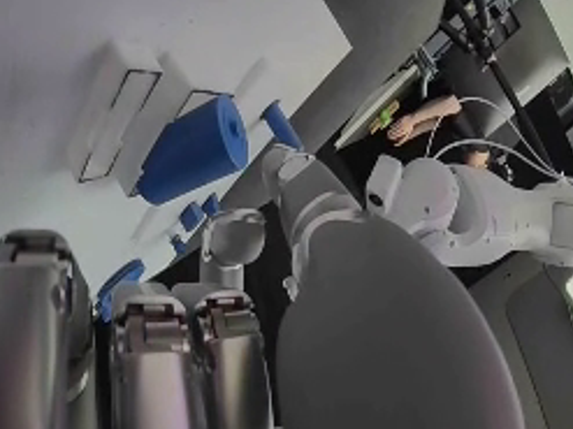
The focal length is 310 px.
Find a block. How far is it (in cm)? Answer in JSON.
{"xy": [198, 144], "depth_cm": 14.4}
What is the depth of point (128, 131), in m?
0.129
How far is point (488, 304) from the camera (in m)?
2.168
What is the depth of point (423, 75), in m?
1.338
